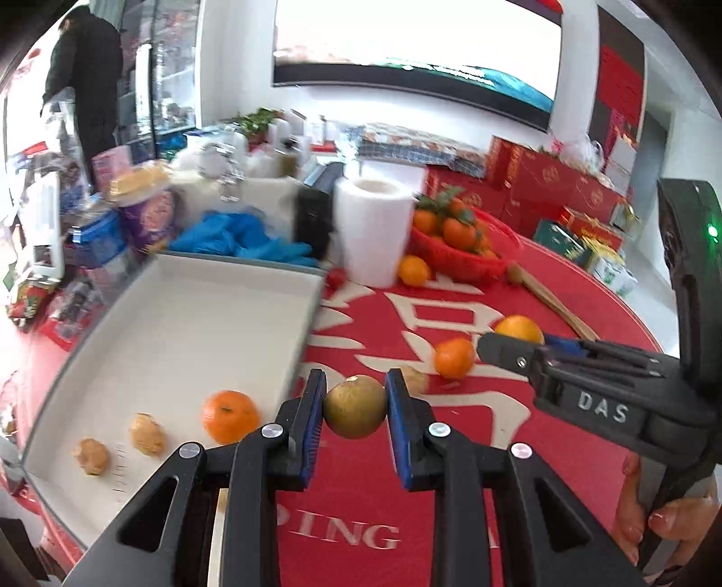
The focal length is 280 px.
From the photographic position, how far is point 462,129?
141.3cm

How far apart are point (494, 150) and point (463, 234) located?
1374 mm

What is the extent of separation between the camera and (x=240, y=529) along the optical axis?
0.040 m

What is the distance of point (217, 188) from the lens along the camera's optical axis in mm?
255

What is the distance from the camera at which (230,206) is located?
0.269 meters

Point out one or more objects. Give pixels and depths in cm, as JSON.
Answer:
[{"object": "white tray", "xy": [190, 316], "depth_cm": 23.4}, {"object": "brown-green round fruit", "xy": [355, 407], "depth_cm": 9.5}]

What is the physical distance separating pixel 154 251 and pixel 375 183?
0.258 meters

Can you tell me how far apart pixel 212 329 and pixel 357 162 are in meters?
1.442

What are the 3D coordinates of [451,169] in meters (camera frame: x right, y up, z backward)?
(0.544, 0.777, -1.346)

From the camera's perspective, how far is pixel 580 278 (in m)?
0.370

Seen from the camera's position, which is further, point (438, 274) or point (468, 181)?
point (468, 181)

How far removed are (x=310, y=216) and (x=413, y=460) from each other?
260 mm

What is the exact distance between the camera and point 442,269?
1.009 feet

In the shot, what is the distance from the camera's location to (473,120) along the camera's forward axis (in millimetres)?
1359

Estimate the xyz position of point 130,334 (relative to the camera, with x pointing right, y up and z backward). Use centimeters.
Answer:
(-21.9, -2.6, -20.6)

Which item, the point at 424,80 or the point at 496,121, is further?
the point at 496,121

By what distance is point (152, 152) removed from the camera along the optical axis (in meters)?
1.422

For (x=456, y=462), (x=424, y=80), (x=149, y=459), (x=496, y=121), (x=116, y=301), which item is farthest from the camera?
(x=496, y=121)
